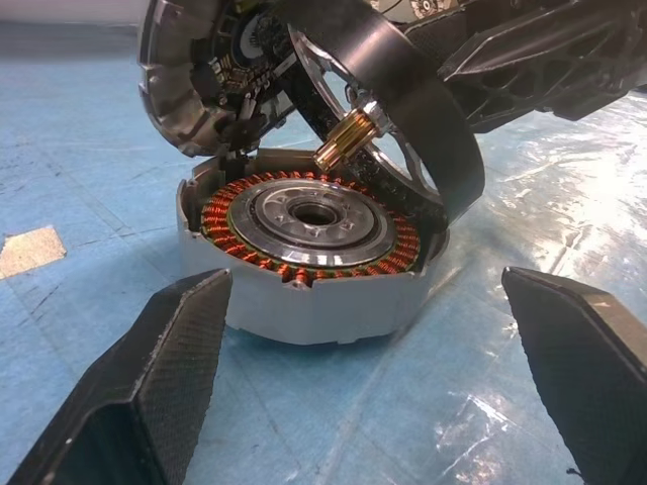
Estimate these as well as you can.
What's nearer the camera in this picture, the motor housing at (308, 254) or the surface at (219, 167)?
motor housing at (308, 254)

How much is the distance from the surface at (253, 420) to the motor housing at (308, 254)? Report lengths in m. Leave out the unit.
0.05

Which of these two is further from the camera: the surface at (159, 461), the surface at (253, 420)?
surface at (253, 420)

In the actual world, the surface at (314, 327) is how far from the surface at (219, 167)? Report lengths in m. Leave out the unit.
0.07

